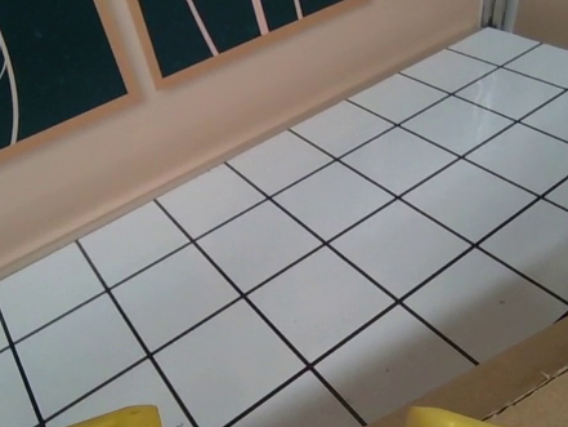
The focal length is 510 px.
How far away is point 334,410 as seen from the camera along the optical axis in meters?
0.376

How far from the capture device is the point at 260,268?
1.629ft

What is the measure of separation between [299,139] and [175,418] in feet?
1.260

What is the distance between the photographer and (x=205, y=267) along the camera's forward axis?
50.8 centimetres

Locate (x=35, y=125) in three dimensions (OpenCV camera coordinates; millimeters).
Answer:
(-257, -90, 526)

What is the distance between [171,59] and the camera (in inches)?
22.96

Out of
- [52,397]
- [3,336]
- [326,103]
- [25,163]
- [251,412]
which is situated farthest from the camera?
[326,103]

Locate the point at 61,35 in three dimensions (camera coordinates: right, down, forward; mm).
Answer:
(-219, -174, 504)

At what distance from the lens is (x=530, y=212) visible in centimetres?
50.6

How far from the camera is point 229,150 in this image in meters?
0.661

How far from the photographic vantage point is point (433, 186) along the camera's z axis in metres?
0.554

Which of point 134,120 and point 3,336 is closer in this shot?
point 3,336

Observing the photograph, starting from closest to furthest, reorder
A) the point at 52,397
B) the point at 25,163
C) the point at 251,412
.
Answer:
the point at 251,412 < the point at 52,397 < the point at 25,163

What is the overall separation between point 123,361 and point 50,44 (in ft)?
1.030

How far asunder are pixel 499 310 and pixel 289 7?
436 mm

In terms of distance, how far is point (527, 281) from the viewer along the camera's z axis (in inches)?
17.41

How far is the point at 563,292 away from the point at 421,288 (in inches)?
4.58

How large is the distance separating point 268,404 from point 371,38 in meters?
0.555

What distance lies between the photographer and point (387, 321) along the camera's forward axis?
0.430 meters

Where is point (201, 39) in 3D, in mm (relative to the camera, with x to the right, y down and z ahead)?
(-95, -198, 593)

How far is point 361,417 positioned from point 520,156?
0.360 metres

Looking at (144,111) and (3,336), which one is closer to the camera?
(3,336)

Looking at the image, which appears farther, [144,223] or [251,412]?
[144,223]
